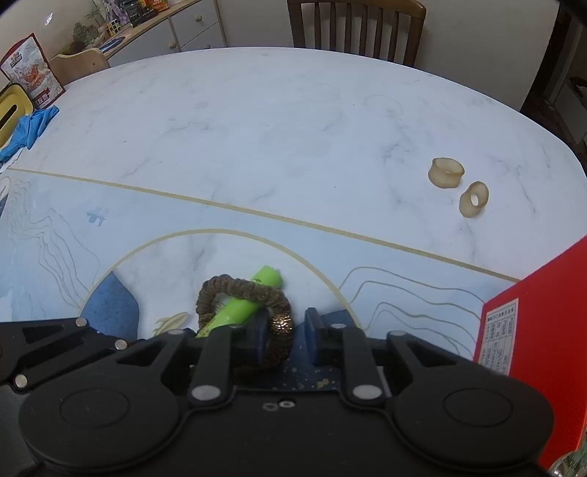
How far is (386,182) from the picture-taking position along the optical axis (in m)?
0.215

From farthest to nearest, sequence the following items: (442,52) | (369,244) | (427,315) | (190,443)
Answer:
1. (442,52)
2. (369,244)
3. (427,315)
4. (190,443)

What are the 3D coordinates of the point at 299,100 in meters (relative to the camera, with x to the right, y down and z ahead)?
(0.012, -0.169, 0.273)

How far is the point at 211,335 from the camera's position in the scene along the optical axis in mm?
86

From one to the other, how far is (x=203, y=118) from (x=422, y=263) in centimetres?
26.8

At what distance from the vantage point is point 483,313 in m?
0.157

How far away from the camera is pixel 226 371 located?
6.6 centimetres

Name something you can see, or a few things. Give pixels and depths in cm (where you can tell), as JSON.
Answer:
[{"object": "red box", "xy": [543, 349]}, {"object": "marble table", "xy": [275, 121], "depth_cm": 25.9}, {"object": "blue cloth", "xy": [28, 128]}, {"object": "green tube", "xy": [237, 311], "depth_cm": 15.6}]

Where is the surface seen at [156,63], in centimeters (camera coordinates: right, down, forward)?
(-25.1, -35.8, 38.5)

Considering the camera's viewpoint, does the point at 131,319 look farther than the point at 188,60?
No

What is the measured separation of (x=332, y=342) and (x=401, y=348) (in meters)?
0.027

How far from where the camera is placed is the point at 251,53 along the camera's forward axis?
342mm

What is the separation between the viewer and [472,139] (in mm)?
233

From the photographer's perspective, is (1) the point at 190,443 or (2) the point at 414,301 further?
(2) the point at 414,301

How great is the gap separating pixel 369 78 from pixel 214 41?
3.022 feet

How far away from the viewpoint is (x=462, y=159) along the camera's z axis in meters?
0.221

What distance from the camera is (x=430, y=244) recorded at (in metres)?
0.188

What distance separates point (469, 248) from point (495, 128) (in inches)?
7.79
